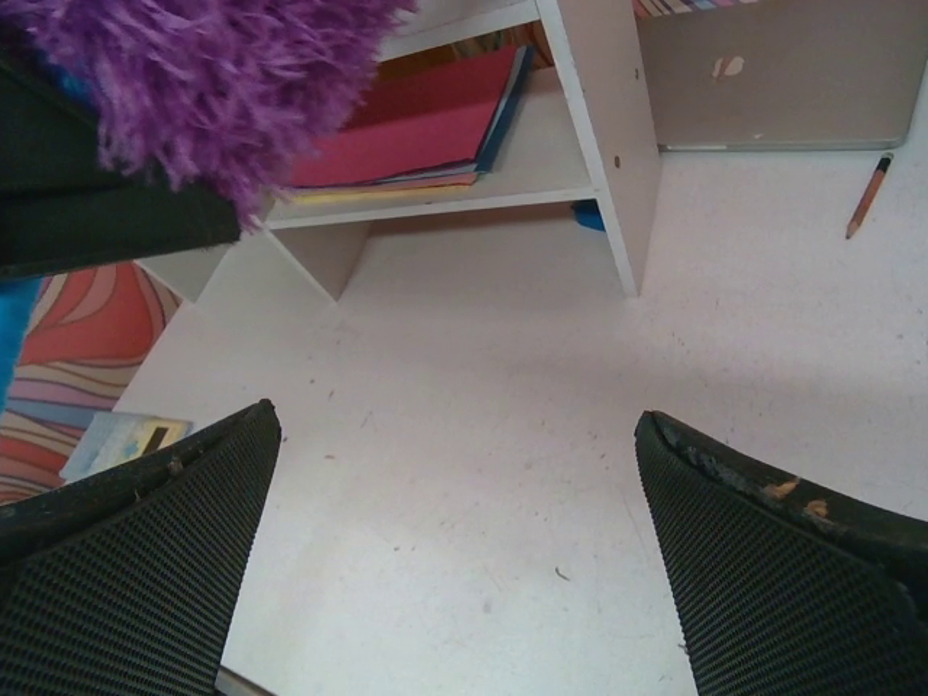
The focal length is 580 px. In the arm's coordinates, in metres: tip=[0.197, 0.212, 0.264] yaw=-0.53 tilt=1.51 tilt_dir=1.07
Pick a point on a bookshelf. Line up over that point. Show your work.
Bookshelf: pixel (582, 134)
Going straight down, the gripper lands at: (641, 619)
Error right in the picture ≈ 0.035 m (measured in the arm's xy plane; from this camera angle, the point appears left of the landing spot)
Error up in the picture ≈ 0.239 m
Picture right, in the arm's axes = (cos(yaw), sin(yaw)) = (cos(-0.53), sin(-0.53)) = (0.863, -0.506)
Picture up, in the arm's axes = (-sin(yaw), cos(yaw)) = (0.506, 0.863)
Move = error right × picture right + error up × picture up = 0.035 × (0.863, -0.506) + 0.239 × (0.506, 0.863) = (0.151, 0.189) m
Target = tip + move = (0.197, 0.212) + (0.151, 0.189) = (0.348, 0.401) m
Length of the move = √(0.151² + 0.189²) = 0.242 m
Lined up before moving (within 0.02 m)? 0.242 ≥ 0.02, so no
